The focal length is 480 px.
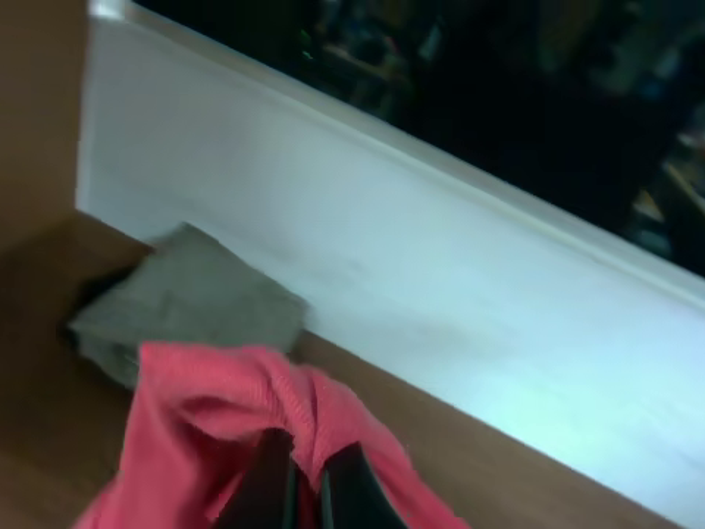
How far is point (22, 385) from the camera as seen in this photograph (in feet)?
1.907

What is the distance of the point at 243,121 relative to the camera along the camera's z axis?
709 millimetres

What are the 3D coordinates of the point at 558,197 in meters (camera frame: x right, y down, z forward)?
(0.295, -0.096, 0.708)

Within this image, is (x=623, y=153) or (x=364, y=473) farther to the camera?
(x=623, y=153)

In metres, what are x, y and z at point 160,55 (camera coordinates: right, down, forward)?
(-0.286, -0.312, 0.688)

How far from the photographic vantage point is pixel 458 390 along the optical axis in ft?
2.845

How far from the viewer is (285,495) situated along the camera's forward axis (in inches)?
2.45

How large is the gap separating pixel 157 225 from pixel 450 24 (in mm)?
582

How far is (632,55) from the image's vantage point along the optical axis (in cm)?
61.9

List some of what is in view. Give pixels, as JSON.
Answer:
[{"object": "fabric", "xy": [240, 404]}]

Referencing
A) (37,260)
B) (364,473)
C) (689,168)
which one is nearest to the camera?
(364,473)

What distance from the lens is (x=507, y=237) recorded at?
0.703 m

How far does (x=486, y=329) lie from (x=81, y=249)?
2.297 ft

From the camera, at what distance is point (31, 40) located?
605mm

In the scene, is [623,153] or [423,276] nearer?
[623,153]

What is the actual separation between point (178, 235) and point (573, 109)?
624 mm

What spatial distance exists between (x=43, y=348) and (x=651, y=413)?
930 mm

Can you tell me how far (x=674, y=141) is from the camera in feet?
2.127
